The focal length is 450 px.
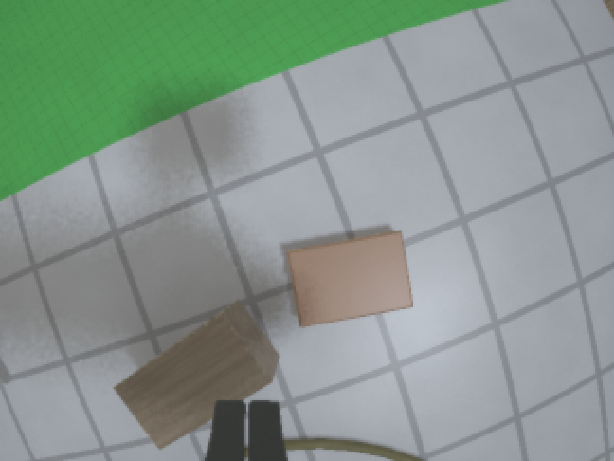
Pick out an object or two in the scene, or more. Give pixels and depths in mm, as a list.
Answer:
- block [199,376]: 182 mm

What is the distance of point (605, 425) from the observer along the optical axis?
0.731 ft

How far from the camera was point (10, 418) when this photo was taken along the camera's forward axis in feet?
0.745

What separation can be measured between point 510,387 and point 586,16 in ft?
0.738

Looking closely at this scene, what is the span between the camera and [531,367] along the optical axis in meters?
0.224

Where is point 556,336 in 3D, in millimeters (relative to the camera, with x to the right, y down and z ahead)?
(141, 58, 224)

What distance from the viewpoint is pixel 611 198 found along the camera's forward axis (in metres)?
0.225

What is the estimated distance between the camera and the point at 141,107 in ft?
0.757

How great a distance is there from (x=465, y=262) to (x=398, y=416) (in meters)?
0.087

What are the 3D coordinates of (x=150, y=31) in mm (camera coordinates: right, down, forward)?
(-87, -115, 231)

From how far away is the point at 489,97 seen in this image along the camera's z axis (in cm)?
22.6

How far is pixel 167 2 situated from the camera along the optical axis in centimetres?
23.1

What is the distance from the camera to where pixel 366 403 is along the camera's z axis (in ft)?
0.738

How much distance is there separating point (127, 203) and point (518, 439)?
256mm
